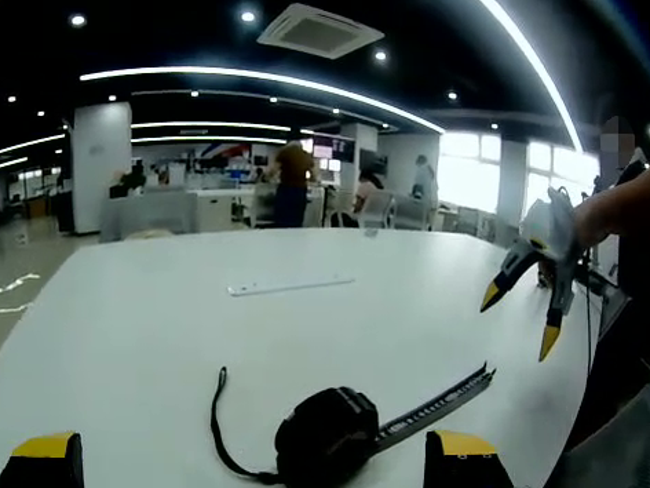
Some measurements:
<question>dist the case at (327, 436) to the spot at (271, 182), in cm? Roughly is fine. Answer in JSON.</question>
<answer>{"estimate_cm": 334}</answer>
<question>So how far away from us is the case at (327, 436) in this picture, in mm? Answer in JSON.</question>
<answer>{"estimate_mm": 172}</answer>
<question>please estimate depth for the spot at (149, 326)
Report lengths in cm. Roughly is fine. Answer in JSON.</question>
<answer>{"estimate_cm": 39}</answer>
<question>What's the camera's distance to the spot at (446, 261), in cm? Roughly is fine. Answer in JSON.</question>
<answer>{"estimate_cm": 106}</answer>
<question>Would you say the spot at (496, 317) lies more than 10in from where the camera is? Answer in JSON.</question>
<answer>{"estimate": true}</answer>
